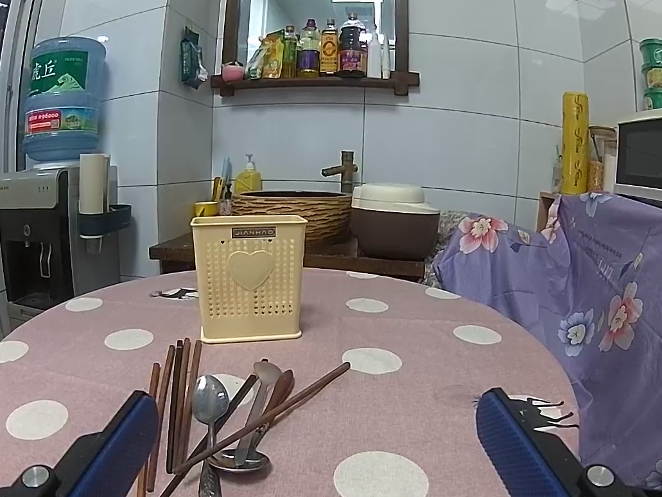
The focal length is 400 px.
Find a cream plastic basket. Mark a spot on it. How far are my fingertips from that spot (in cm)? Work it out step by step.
Where the fingertips would meet: pixel (319, 389), depth ~ 12.9 cm
Cream plastic basket: pixel (246, 257), depth ~ 47.6 cm
Ahead = object depth - fingertip depth = 47.6 - 12.9 = 34.7 cm
Right of the fingertips ~ -8.6 cm
Down from the fingertips ~ -6.4 cm
Total distance = sqrt(ahead**2 + right**2 + down**2) = sqrt(34.7**2 + (-8.6)**2 + (-6.4)**2) = 36.3 cm
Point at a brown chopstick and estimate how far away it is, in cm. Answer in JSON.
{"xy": [318, 385], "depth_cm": 39.1}
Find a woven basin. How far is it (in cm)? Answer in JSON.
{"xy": [325, 211], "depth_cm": 108.3}
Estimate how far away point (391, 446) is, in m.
0.309
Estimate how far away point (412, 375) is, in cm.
43.0
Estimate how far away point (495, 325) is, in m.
0.575
